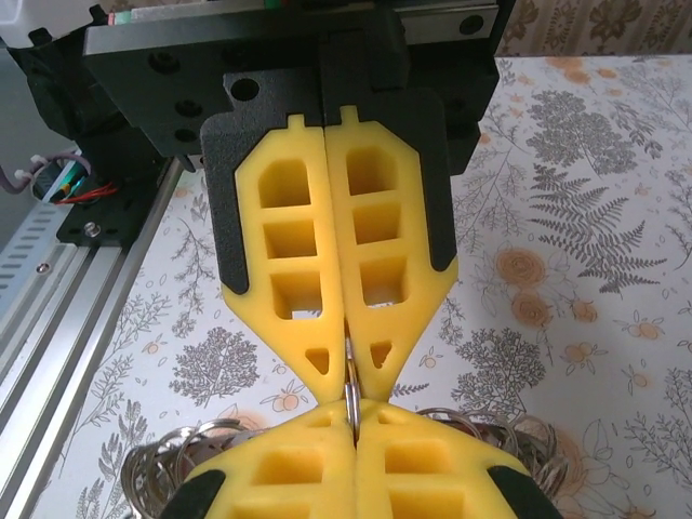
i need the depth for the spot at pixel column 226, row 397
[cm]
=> 28.7cm
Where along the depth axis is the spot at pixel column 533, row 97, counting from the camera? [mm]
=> 499mm
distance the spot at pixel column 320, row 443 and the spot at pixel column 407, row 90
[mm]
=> 73mm
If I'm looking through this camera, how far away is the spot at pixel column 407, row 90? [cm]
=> 9.2cm
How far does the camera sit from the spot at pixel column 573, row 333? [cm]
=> 30.6cm
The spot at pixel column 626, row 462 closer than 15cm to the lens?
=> no
